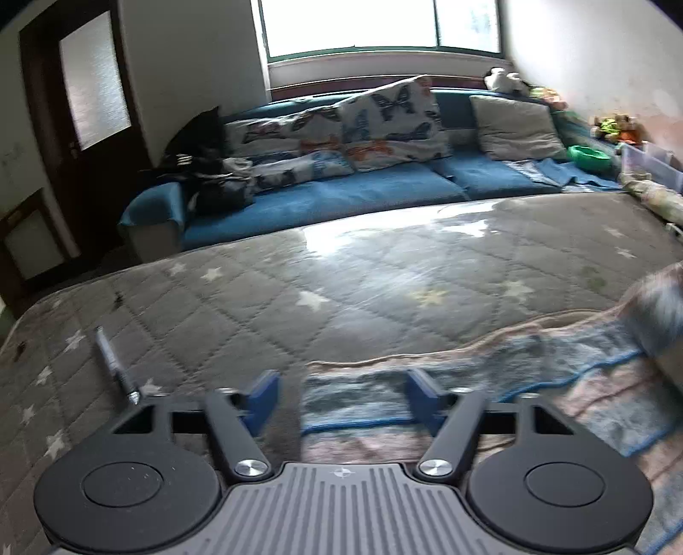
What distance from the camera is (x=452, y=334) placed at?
19.4cm

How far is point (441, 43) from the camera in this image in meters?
1.877

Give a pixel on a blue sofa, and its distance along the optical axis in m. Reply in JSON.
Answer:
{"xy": [342, 197], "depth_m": 1.172}

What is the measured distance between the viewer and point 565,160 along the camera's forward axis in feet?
4.544

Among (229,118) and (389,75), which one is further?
(389,75)

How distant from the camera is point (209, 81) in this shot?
1.320 meters

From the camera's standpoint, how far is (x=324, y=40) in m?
1.820

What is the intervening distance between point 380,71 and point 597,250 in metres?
2.343

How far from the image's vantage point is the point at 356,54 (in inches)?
71.45

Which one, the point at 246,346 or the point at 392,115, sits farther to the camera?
the point at 392,115

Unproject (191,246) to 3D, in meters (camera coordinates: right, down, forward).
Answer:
(-0.550, -0.193, 1.038)

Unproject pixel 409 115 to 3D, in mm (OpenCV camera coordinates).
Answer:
(344, -968, 1434)

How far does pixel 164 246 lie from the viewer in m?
1.013

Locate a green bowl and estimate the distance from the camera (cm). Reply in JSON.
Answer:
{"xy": [591, 156], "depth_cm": 120.2}

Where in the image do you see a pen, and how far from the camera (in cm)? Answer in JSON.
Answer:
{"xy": [113, 363], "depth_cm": 19.4}

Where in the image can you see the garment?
[491, 384]

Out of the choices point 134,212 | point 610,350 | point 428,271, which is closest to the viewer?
point 610,350

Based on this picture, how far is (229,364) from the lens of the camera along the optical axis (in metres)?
0.194

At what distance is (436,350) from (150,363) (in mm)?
201

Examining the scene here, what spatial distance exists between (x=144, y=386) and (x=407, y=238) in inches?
9.98

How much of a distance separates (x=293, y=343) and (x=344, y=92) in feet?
6.387
